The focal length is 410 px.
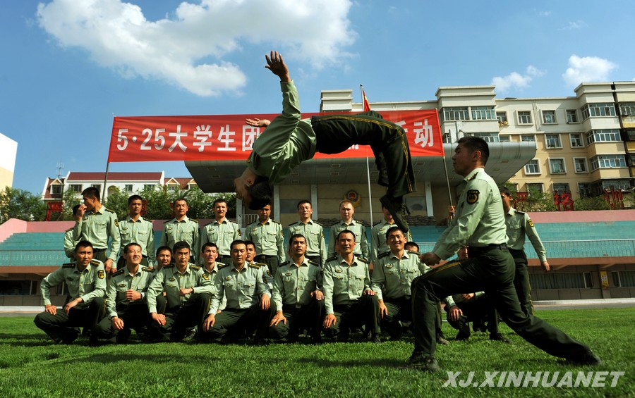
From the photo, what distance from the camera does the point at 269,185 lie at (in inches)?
158

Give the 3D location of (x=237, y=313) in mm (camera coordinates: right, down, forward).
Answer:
(-1163, 1670, 5949)

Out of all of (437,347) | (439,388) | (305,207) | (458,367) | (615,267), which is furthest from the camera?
(615,267)

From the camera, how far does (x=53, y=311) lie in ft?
19.0

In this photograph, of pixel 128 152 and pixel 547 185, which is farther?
pixel 547 185

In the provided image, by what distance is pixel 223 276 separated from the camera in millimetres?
6258

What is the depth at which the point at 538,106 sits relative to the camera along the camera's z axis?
4147 centimetres

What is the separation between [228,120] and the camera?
1549 centimetres

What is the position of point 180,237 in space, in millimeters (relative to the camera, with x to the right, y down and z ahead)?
(-2579, 716, 7703)

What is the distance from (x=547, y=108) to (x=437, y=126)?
32.7 m

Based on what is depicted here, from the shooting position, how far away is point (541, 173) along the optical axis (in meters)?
39.5

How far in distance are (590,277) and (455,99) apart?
2379cm

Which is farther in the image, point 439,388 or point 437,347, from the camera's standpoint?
point 437,347

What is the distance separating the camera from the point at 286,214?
2625 centimetres

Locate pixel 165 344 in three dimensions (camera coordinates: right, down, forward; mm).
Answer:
(-2041, 1951, 5500)

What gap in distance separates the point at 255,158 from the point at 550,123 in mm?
44797

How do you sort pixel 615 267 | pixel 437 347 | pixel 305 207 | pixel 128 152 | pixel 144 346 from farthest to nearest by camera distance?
pixel 615 267 → pixel 128 152 → pixel 305 207 → pixel 144 346 → pixel 437 347

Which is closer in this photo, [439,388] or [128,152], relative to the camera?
[439,388]

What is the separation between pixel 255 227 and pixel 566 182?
4058cm

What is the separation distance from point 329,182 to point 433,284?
2233cm

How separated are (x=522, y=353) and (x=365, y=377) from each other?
5.92 feet

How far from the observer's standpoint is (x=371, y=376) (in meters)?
3.00

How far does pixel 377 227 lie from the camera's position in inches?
313
